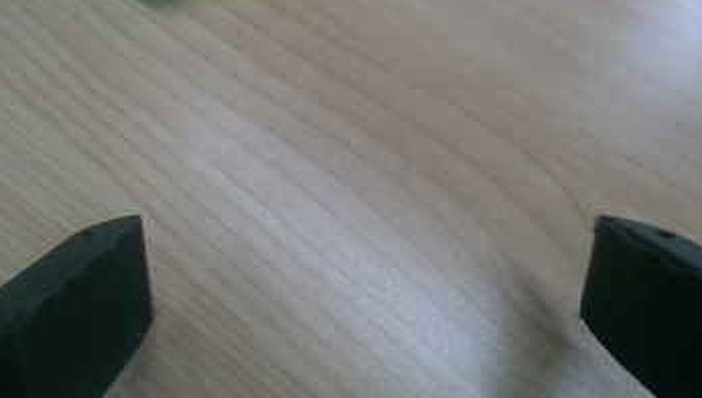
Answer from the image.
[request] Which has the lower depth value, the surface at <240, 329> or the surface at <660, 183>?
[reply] surface at <240, 329>
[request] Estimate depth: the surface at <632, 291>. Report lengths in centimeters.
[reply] 8
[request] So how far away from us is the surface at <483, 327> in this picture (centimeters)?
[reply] 11
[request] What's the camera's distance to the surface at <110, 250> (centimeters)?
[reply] 7
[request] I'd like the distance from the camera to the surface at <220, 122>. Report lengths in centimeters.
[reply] 13
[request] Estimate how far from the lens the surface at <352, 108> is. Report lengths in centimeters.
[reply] 13
